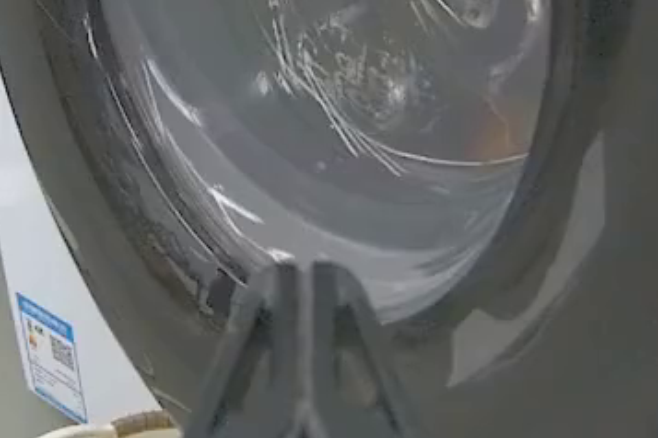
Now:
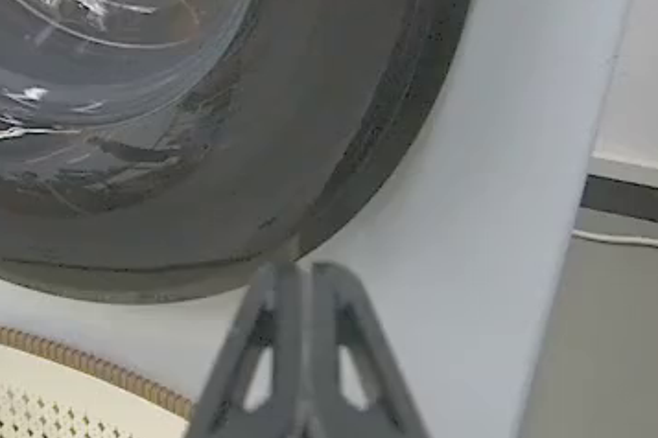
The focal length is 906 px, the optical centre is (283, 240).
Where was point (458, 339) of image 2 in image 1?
out of view
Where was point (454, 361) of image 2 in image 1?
out of view
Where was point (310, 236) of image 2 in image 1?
out of view
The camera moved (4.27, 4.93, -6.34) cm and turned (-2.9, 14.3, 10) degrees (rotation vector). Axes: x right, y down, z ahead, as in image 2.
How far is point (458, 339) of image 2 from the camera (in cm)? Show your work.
In image 1: out of view, so can't triangulate
Depth ~ 51.1 cm
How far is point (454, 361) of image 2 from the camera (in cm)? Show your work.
In image 1: out of view, so can't triangulate
Depth ~ 52.2 cm
